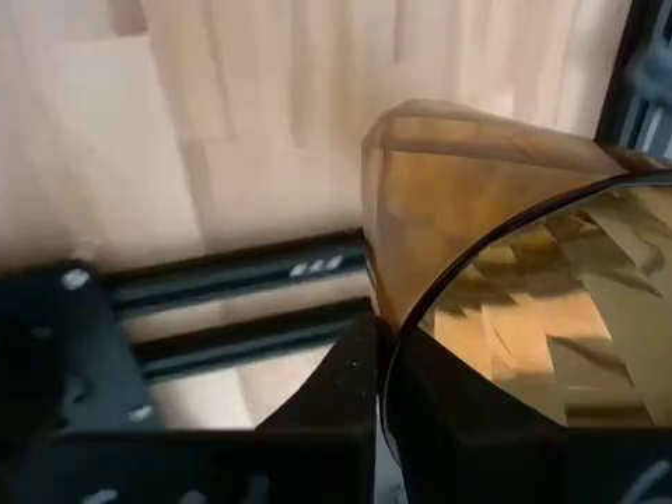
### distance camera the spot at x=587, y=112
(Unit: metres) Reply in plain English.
The range from the camera to the spot at x=587, y=112 is 0.280 meters.

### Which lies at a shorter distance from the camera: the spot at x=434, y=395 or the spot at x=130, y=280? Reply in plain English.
Of the spot at x=434, y=395 and the spot at x=130, y=280, the camera is closer to the spot at x=434, y=395.

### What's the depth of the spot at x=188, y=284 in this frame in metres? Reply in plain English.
Measured from the camera, the spot at x=188, y=284 is 0.252 meters away.

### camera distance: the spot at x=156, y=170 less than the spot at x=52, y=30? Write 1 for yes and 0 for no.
0

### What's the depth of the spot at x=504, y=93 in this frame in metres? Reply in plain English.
The spot at x=504, y=93 sits 0.259 meters from the camera.

